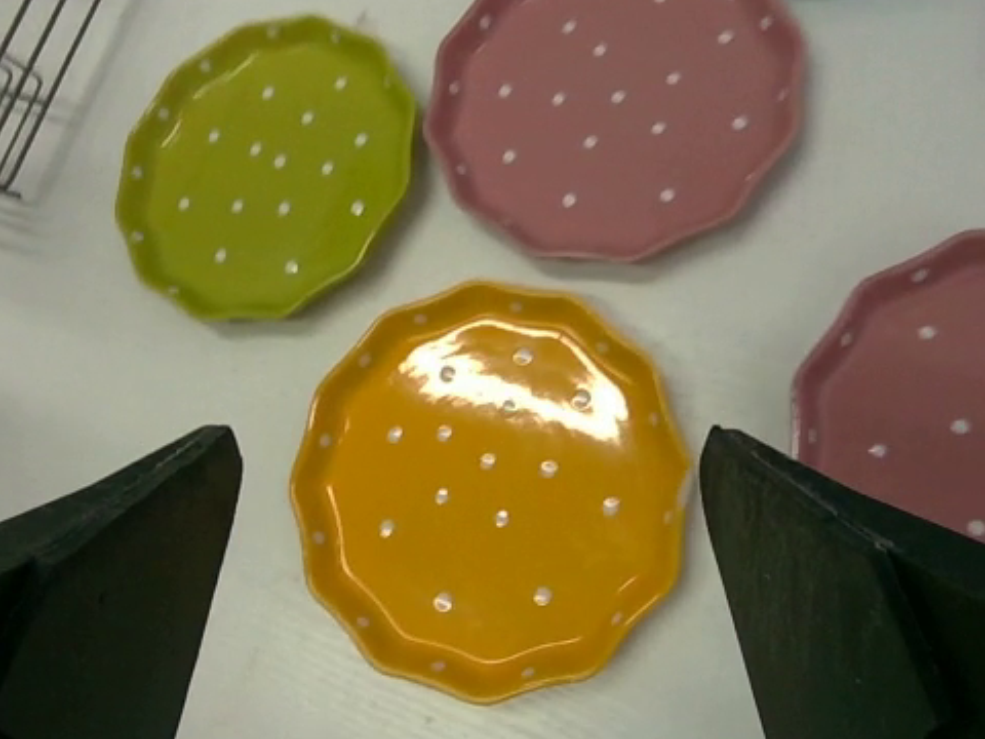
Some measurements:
| end effector tip to the yellow-green plate near [269, 154] distance | 37.3cm. |
| viewer distance to the pink plate near [961, 393] | 34.2cm. |
| L/R offset to the pink plate near [961, 393] | Right: 21.1cm. |
